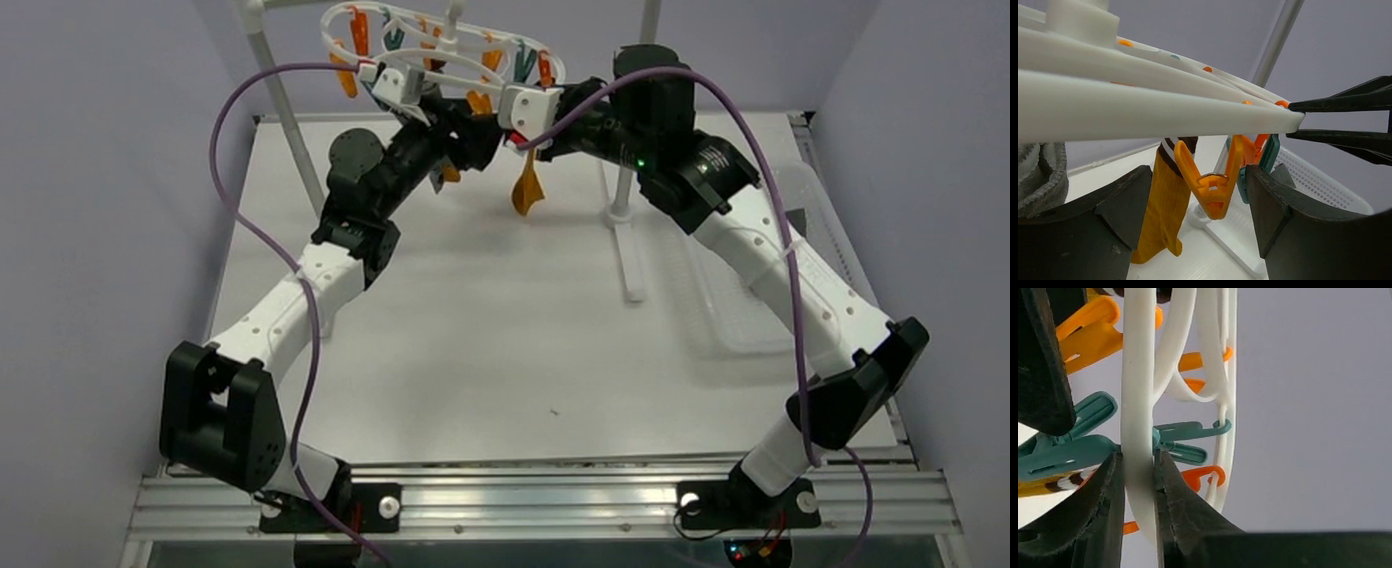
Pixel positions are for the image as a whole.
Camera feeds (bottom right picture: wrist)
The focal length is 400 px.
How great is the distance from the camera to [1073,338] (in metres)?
0.174

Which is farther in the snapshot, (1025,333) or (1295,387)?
(1295,387)

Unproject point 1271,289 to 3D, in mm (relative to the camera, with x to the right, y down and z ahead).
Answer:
(82, -174, 502)

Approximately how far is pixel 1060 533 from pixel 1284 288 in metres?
0.481

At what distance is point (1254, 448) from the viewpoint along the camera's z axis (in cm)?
54.0

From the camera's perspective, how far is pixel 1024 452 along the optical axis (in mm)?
166

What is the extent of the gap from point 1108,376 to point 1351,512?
0.415 meters

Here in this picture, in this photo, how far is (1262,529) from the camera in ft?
1.815

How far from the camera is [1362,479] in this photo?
49.5cm

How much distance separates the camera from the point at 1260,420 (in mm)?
531

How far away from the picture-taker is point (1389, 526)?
1.618ft

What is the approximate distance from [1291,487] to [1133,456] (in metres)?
0.415

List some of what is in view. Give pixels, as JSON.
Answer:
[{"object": "hanger", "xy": [1135, 365]}]

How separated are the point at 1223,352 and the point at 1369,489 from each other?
33.6 cm

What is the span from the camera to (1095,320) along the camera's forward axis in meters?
0.174

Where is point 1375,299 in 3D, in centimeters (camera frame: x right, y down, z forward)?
(19.1, -14.6, 46.5)

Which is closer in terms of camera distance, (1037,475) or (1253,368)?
(1037,475)

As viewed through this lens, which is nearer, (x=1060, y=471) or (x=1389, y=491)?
(x=1060, y=471)
